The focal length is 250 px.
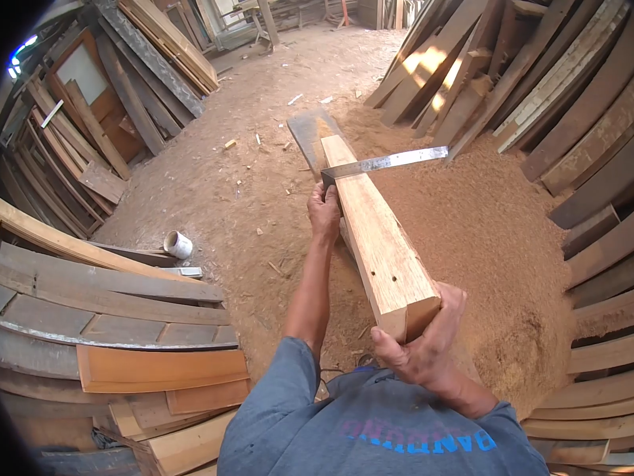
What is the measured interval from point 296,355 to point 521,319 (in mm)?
960

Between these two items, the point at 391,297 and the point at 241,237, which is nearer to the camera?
the point at 391,297

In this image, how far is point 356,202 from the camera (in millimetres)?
419

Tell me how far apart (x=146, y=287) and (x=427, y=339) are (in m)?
1.299

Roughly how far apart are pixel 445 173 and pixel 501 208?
383 millimetres

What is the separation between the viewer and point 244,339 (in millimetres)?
1411

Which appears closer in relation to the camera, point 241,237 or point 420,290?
point 420,290

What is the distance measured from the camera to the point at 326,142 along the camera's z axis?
2.615 ft

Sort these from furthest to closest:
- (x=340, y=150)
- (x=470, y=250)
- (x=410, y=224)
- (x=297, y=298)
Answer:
1. (x=410, y=224)
2. (x=470, y=250)
3. (x=340, y=150)
4. (x=297, y=298)

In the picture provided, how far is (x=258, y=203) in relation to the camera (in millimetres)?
1816

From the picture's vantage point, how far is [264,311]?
1.475m

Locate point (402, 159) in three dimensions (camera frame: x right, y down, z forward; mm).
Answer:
(189, -177, 504)

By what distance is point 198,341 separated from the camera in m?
1.112

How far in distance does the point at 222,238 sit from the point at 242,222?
0.658 feet

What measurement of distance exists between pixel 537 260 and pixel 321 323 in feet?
3.016

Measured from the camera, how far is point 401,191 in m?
1.448

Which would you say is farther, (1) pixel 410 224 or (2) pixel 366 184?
(1) pixel 410 224

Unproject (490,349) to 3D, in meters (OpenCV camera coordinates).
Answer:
(0.740, 0.489, 0.781)

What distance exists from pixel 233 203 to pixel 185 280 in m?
0.749

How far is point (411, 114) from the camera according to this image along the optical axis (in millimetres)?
1416

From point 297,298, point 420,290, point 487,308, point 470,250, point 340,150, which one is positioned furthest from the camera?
point 470,250

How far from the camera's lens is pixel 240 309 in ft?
4.921

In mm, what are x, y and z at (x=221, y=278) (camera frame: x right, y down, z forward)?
(-675, 280, 1619)
